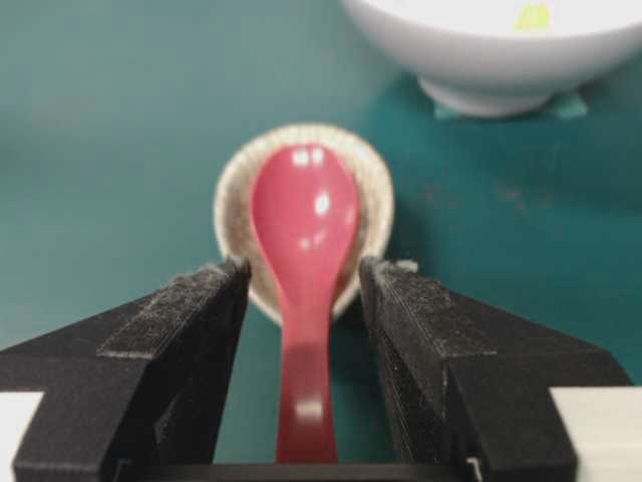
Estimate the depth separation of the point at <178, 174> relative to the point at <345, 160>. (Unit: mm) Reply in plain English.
From the camera, the point at <178, 174> is more distant than the point at <345, 160> by 48 millimeters.
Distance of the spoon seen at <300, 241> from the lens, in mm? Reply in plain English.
From the viewpoint of this photo, the spoon seen at <300, 241> is 211 millimeters away.
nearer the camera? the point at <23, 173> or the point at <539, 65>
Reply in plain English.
Of the point at <23, 173> and the point at <539, 65>, the camera is closer to the point at <539, 65>.
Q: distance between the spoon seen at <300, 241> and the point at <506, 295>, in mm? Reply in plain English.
Going straight from the spoon seen at <300, 241> to the point at <506, 295> covers 76 millimeters.
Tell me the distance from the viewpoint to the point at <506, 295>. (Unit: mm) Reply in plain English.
Looking through the camera, the point at <506, 295> is about 229 millimeters away.
